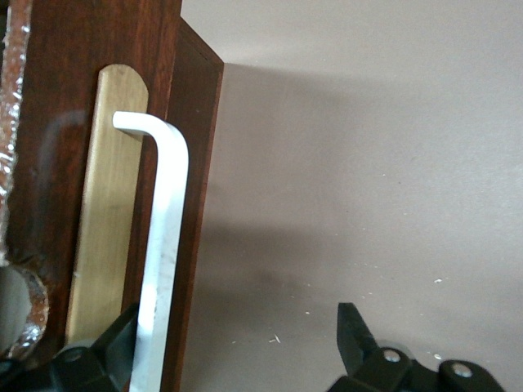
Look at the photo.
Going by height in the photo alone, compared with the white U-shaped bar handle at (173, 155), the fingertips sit lower.
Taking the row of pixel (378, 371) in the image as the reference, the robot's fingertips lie above it.
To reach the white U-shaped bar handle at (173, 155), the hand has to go left.
